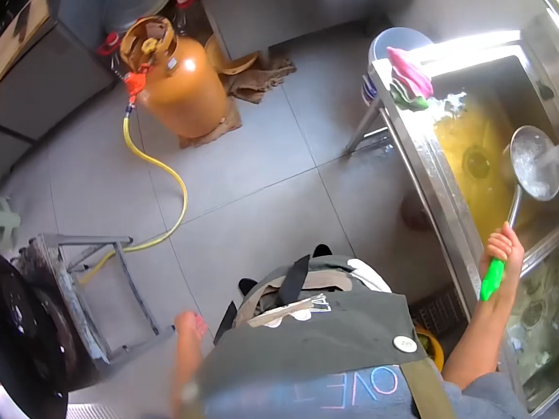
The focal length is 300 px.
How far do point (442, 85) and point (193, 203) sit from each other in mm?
1023

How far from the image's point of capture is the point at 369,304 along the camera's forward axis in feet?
1.103

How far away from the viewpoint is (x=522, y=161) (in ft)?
1.662

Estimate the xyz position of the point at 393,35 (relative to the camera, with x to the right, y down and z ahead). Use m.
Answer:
(0.441, -0.719, 0.994)

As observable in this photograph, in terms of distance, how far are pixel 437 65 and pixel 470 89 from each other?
0.233 meters

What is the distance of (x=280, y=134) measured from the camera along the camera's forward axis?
1297mm

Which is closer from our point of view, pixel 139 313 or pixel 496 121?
pixel 496 121

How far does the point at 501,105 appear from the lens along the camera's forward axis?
2.101 feet

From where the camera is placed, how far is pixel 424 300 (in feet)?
4.048

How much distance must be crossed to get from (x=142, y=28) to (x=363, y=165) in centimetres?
109.6

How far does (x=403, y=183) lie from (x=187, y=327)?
3.619 feet

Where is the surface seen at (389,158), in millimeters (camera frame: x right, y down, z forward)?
(513, -237, 1309)

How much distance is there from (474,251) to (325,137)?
88.8 centimetres

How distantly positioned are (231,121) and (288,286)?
40.88 inches

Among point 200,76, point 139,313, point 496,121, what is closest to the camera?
point 496,121

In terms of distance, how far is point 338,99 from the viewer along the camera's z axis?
4.332ft

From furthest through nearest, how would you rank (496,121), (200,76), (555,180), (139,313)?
(139,313), (200,76), (496,121), (555,180)

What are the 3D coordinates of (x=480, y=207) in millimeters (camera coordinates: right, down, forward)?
(566, 3, 701)

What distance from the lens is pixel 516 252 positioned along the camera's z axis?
342 millimetres

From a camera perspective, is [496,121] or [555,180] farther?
[496,121]

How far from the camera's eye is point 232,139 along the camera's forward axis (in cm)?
131.9

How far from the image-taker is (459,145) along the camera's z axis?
0.715 metres

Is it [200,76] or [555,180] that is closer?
[555,180]
